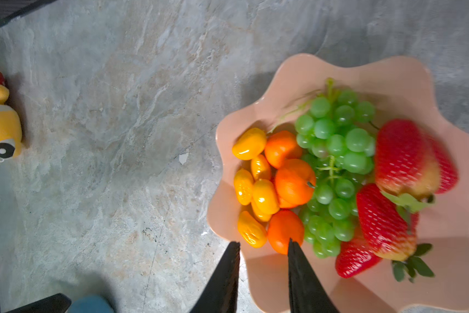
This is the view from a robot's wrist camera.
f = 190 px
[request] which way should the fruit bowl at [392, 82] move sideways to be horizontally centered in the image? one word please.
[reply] left
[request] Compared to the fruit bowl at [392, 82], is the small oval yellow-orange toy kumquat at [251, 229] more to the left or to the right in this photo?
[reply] left
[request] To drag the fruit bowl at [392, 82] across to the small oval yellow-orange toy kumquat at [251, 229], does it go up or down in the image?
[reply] down
